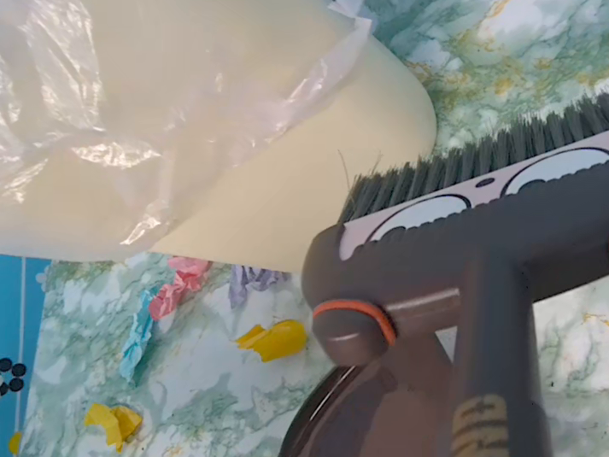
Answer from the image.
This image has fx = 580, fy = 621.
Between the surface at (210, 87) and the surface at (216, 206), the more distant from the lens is the surface at (216, 206).
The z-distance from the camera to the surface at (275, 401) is 20.8 inches.
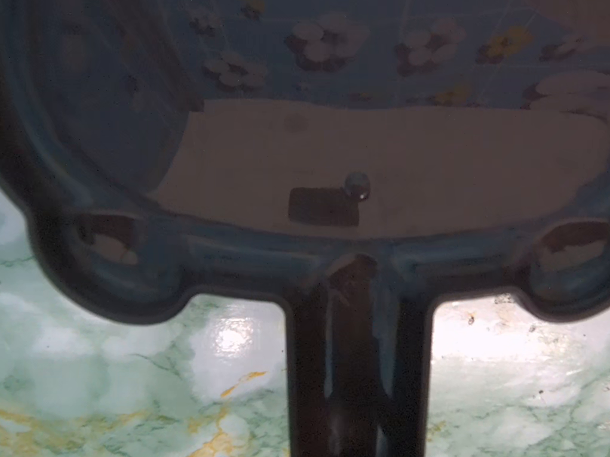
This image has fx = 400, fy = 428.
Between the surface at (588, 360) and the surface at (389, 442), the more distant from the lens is the surface at (588, 360).
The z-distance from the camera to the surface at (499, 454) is 6.2 inches.
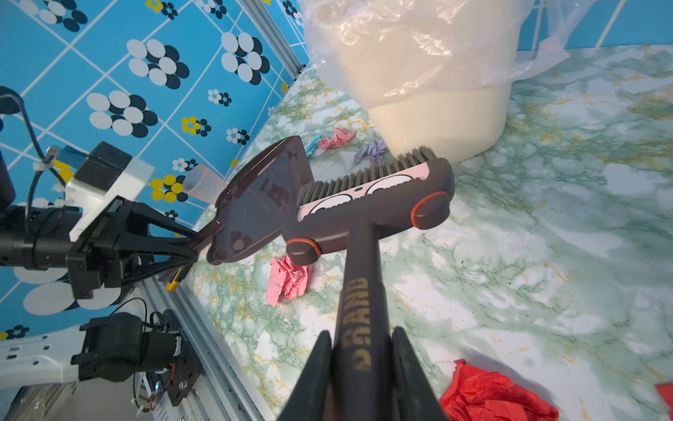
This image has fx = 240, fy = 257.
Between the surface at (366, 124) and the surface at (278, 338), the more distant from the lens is the surface at (366, 124).
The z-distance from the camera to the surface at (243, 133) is 32.4 inches.
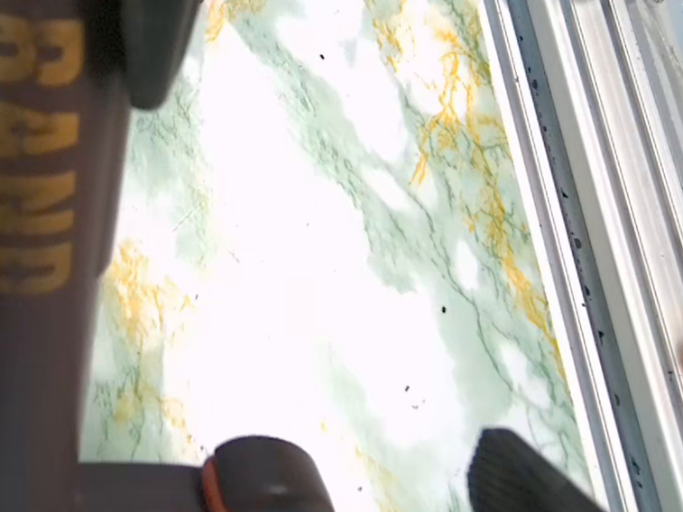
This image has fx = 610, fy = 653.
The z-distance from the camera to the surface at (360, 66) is 9.9 inches.
